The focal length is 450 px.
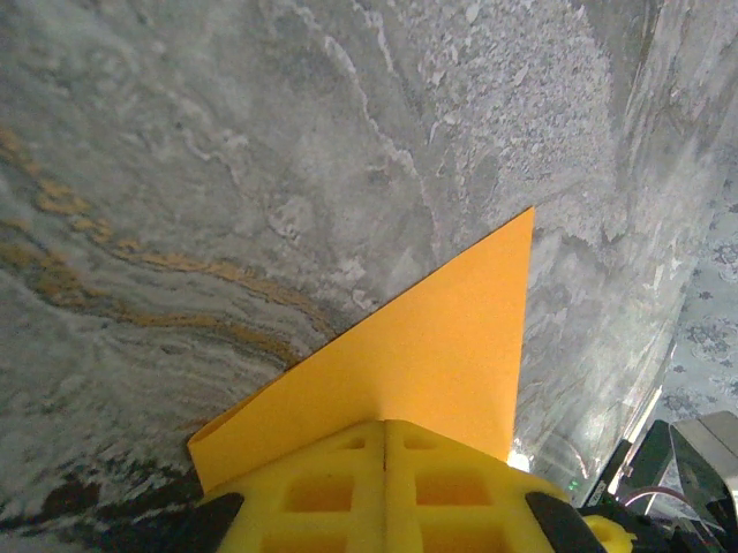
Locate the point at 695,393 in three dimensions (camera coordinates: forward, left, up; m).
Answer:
(0.622, -0.446, -0.162)

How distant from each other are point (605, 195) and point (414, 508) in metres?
0.146

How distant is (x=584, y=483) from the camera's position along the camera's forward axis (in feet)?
1.169

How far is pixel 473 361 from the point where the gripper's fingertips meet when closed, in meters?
0.037

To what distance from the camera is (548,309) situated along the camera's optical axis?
0.506 feet

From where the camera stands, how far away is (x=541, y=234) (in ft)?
0.425

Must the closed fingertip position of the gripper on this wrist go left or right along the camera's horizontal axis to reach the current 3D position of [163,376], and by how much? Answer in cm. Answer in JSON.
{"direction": "left", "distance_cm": 2.7}

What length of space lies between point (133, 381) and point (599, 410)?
317 mm

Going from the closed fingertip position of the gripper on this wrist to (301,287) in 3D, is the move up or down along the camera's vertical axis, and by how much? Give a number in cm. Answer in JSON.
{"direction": "up", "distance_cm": 3.4}

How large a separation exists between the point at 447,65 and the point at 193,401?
65mm

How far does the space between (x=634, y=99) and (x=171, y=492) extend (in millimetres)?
178

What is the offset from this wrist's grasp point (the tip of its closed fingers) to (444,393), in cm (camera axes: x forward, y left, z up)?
(1.7, -1.6, 0.7)

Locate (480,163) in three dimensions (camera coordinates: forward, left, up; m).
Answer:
(0.093, -0.022, 0.024)

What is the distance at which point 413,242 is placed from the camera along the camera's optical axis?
0.084 m

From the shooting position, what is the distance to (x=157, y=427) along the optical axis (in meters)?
0.055

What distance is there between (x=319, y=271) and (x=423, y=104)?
3.3 centimetres

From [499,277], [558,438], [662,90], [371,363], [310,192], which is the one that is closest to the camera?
[310,192]

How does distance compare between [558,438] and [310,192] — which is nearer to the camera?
[310,192]

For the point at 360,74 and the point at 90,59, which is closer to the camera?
the point at 90,59

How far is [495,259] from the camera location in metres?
0.111

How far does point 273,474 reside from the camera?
69 mm

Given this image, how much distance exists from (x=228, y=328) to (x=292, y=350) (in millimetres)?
13

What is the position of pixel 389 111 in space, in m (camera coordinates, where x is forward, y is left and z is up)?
(0.069, -0.002, 0.025)

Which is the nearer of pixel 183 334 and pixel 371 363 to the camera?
pixel 183 334

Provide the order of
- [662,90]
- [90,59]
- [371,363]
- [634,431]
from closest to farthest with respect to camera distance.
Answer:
[90,59] < [371,363] < [662,90] < [634,431]

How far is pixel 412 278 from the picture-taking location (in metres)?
0.087

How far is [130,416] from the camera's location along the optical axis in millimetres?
52
